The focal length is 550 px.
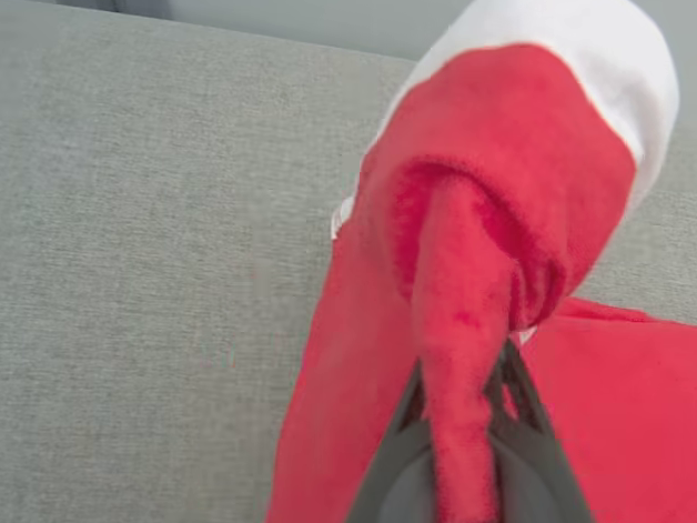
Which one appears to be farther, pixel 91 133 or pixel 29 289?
pixel 91 133

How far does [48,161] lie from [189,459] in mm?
150

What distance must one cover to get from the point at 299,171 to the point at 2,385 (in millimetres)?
154

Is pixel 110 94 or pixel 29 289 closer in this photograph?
pixel 29 289

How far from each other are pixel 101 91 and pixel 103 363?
144 mm

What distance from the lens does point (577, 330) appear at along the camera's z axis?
0.244 m

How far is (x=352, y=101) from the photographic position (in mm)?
324

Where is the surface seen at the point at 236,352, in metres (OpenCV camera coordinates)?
(-0.046, 0.039, 0.240)

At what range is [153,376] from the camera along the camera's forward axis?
232 millimetres

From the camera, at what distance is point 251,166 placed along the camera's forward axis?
11.31 inches

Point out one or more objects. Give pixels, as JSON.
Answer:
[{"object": "garment", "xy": [505, 195]}]

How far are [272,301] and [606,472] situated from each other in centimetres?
16.3

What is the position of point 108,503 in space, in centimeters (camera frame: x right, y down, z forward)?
(-8.7, 8.8, 21.0)

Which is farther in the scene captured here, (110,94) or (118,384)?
(110,94)

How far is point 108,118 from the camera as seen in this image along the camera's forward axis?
0.291m

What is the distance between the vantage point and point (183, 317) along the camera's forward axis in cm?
24.5

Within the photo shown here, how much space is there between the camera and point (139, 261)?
0.254 metres

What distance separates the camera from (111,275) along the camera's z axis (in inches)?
9.82
